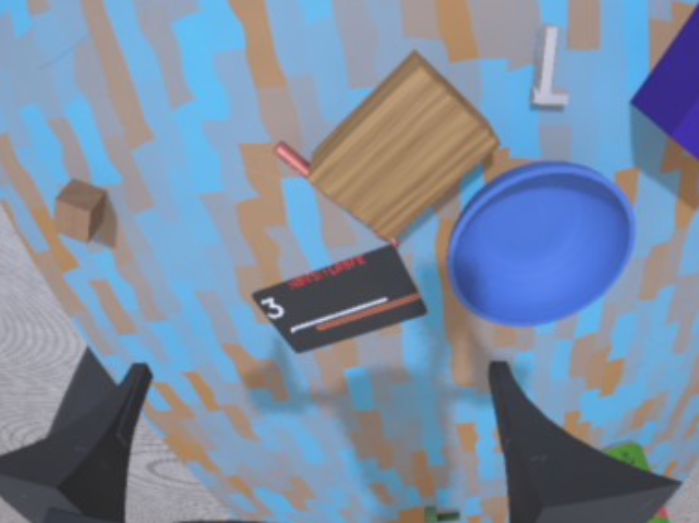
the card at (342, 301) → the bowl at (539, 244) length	11.1 centimetres
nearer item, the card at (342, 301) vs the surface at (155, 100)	the surface at (155, 100)
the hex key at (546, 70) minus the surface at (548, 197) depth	-4.3 centimetres
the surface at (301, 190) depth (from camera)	23.6 centimetres
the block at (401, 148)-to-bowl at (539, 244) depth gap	5.6 centimetres
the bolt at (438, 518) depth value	43.7 centimetres
